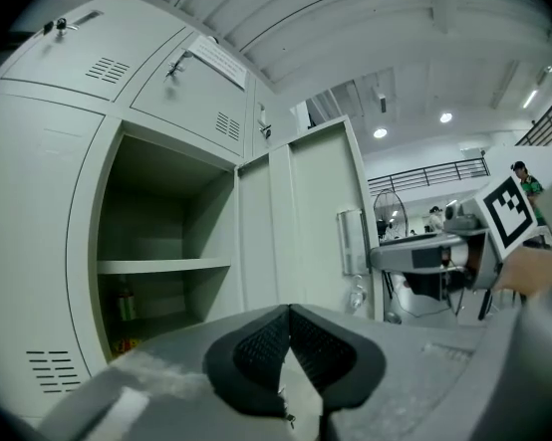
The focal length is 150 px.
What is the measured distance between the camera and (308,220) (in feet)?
0.703

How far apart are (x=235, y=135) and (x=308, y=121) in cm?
253.4

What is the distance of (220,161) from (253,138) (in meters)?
0.144

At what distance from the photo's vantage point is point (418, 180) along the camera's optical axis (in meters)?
3.679

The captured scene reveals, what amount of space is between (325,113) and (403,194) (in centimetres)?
344.5

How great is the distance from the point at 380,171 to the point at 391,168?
409mm

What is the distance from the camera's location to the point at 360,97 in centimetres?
314.4

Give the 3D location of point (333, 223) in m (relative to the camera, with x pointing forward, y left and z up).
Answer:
(0.196, -0.078, -0.004)

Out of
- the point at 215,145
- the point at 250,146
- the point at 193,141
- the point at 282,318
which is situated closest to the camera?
the point at 282,318

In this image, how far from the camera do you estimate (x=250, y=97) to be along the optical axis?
418 mm

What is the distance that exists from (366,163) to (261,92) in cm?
601.5

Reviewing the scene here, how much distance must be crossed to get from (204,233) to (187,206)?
8.11 inches

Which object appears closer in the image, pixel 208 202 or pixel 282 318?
pixel 282 318

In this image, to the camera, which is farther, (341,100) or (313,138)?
(341,100)

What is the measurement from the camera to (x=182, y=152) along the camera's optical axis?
0.256m

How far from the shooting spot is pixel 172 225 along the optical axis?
54.2 cm

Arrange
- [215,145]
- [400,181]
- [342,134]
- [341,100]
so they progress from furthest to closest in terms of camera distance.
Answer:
[400,181] > [341,100] > [215,145] > [342,134]

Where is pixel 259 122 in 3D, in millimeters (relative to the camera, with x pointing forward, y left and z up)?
(432, 54, 309)

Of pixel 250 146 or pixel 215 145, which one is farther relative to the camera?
pixel 250 146

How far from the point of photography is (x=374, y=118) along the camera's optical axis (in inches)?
146.89

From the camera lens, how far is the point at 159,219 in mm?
505

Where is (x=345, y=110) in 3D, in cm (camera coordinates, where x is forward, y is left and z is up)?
(368.8, -201.9, 335.1)

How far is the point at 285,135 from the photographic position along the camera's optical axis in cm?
56.2
